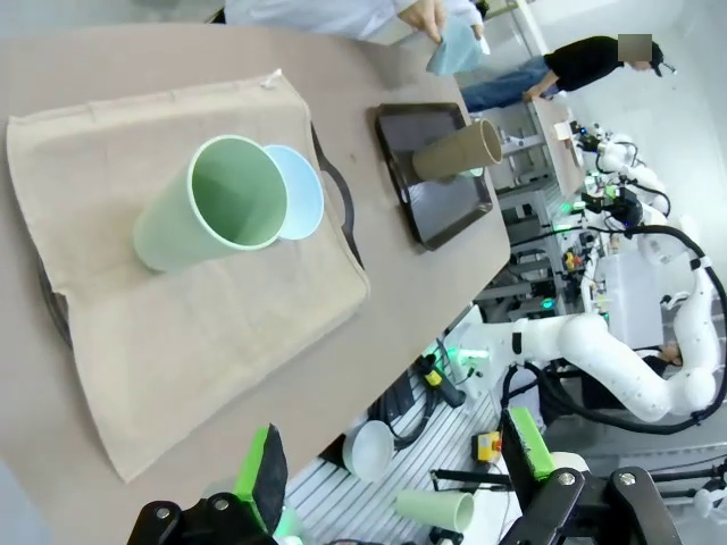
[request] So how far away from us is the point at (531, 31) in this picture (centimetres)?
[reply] 281 cm.
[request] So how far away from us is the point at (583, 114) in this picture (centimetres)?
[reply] 399 cm.
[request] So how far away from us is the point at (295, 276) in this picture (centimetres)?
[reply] 51 cm.
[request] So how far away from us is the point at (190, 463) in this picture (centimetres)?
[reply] 37 cm.
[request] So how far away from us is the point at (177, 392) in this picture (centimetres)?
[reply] 37 cm.
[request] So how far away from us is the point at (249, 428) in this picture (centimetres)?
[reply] 44 cm.
